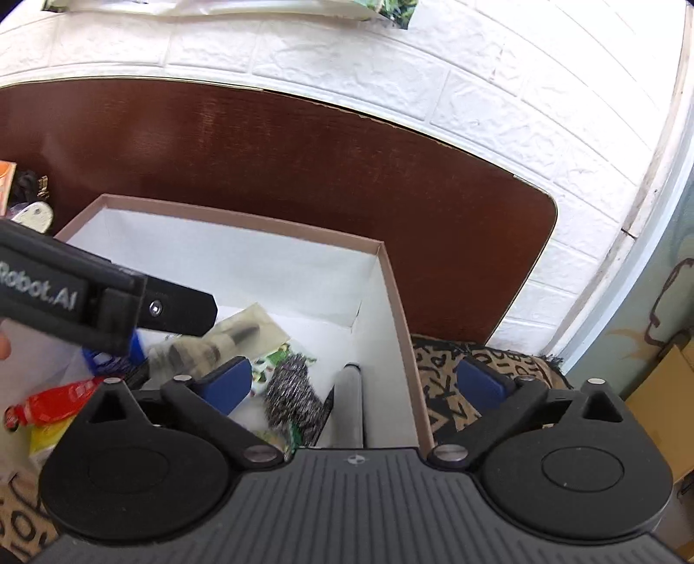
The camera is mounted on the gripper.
In this image, the depth of the spot at pixel (525, 330) is roughly 52.2 cm.
In this image, the depth of the spot at pixel (308, 90) is roughly 28.7 cm.
In this image, the depth of the spot at pixel (481, 391) is roughly 11.0 cm.
In this image, the depth of the spot at pixel (310, 39) is roughly 25.6 cm.
